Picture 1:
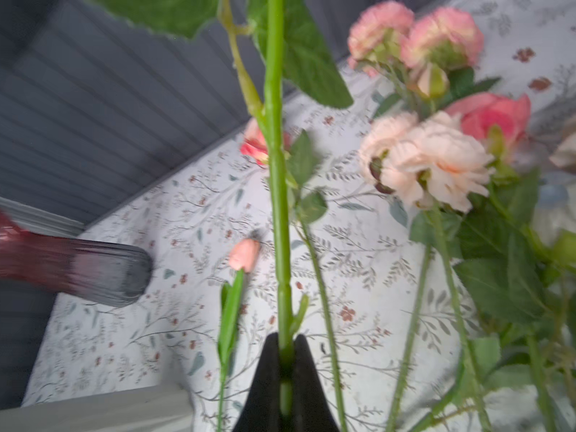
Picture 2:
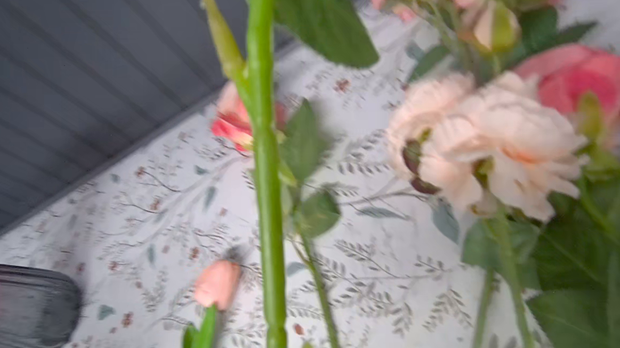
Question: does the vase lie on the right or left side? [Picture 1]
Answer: left

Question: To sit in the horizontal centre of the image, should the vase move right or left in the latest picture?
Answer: right

